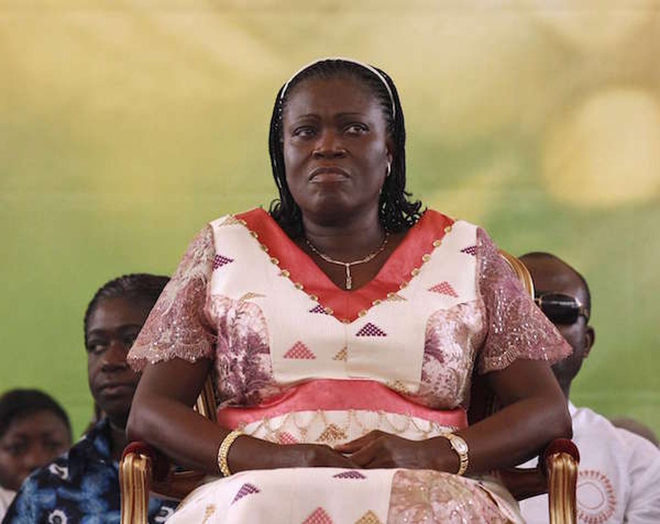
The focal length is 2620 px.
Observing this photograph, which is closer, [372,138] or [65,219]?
[372,138]

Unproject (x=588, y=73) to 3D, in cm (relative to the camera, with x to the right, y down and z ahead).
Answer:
(95, -69, 961)

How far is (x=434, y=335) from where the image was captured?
230 inches

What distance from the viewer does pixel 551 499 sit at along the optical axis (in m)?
5.57

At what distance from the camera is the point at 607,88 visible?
958 cm

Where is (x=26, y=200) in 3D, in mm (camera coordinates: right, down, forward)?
(-1098, -222, 9458)

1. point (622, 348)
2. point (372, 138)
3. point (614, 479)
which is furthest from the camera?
point (622, 348)

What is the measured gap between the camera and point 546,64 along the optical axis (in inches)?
379

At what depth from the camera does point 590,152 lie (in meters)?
9.59

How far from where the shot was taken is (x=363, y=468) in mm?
5314

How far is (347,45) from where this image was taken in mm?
9652

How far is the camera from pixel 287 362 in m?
5.75

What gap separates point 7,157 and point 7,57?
39cm

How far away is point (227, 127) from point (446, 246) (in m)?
3.49

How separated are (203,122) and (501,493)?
418 cm

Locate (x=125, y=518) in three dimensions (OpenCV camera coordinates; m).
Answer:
(-0.43, 0.54, 5.54)

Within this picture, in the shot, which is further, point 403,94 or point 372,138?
point 403,94

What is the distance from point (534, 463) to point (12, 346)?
226 centimetres

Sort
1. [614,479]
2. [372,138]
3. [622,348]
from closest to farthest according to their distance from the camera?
[372,138]
[614,479]
[622,348]

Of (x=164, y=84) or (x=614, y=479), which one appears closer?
(x=614, y=479)

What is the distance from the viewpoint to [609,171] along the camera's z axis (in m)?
9.55

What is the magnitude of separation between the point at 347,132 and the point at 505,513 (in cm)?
117

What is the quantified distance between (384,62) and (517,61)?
1.63 feet
